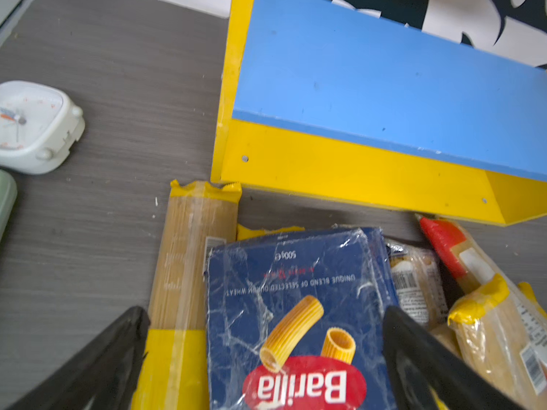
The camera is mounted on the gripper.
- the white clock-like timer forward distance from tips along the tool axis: 0.197m
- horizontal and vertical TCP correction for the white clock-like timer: 0.252m left, 0.019m up
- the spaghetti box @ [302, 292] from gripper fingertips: 0.119m
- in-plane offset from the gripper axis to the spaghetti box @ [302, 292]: 0.036m right, 0.080m down
